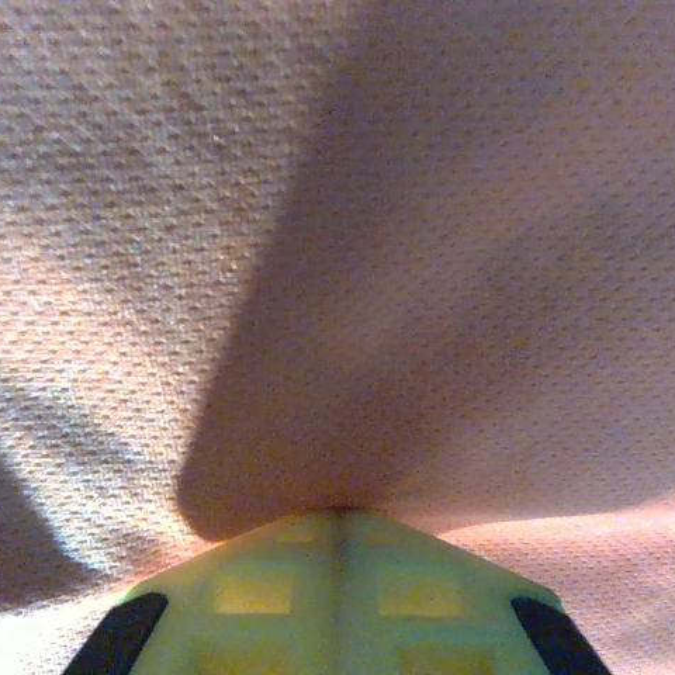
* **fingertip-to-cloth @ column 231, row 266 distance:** 5.1 centimeters
